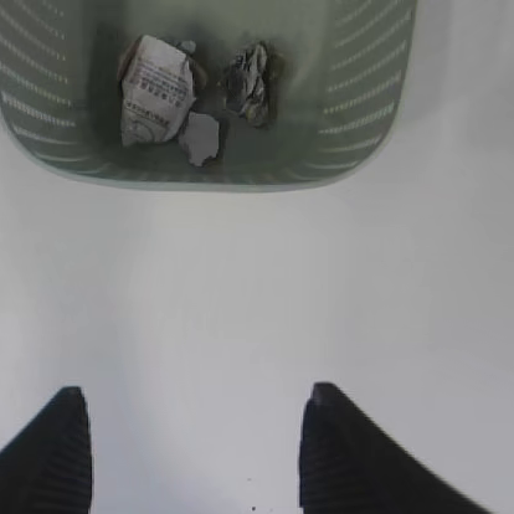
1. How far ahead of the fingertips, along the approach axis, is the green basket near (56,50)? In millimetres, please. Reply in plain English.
For the fingertips to be even with the green basket near (56,50), the arm must advance 207mm.
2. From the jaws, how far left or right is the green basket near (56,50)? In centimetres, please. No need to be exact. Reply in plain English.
The arm's lateral step to align the jaws with the green basket near (56,50) is 6cm left.
